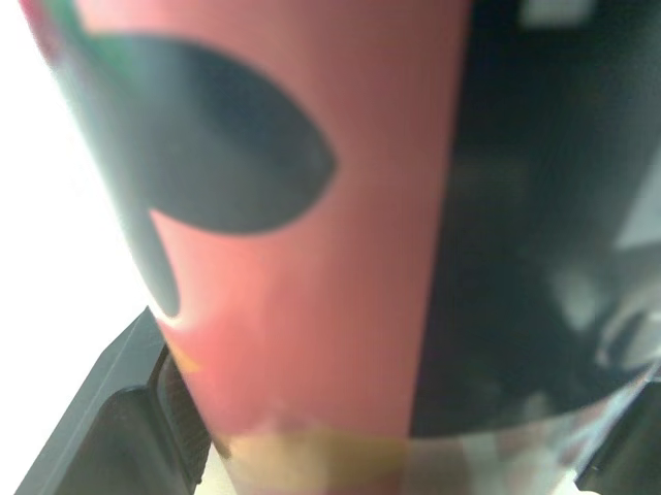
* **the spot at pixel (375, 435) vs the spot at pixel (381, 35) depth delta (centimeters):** 3
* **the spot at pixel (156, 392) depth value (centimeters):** 6
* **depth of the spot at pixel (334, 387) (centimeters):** 7
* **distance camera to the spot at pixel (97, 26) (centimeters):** 4
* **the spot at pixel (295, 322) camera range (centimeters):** 6
